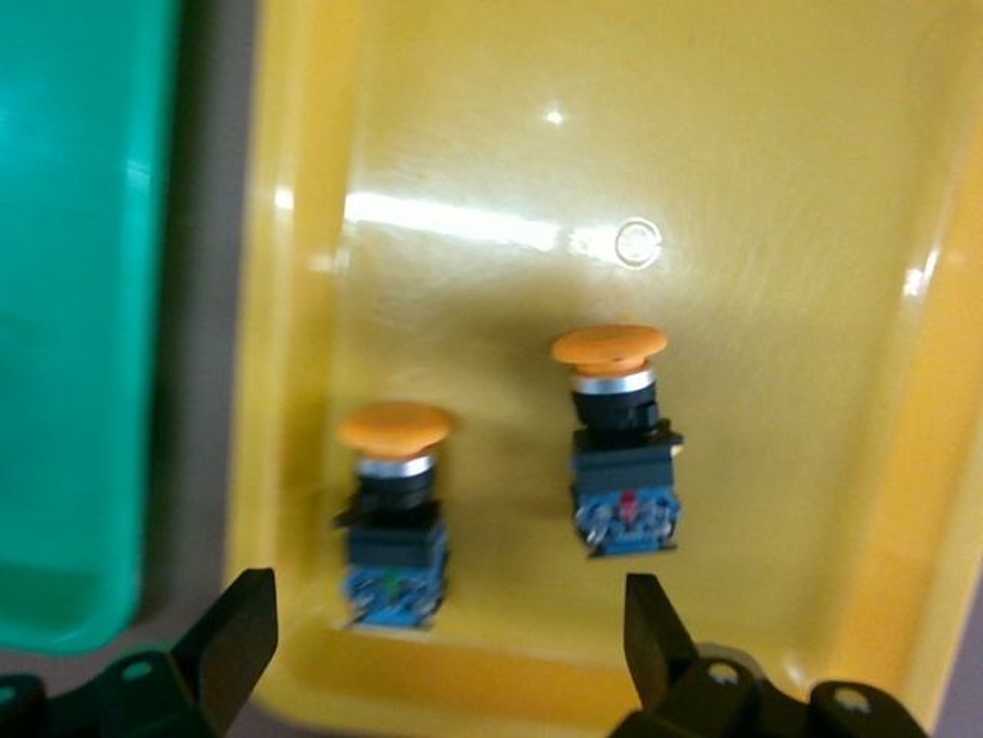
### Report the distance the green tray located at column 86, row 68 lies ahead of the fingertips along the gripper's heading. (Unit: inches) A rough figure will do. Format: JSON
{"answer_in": 3}

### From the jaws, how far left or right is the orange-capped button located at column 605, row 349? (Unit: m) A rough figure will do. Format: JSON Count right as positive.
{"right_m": 0.05}

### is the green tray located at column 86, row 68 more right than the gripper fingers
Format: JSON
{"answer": false}

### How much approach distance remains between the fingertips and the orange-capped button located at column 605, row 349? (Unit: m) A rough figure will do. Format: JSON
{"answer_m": 0.04}

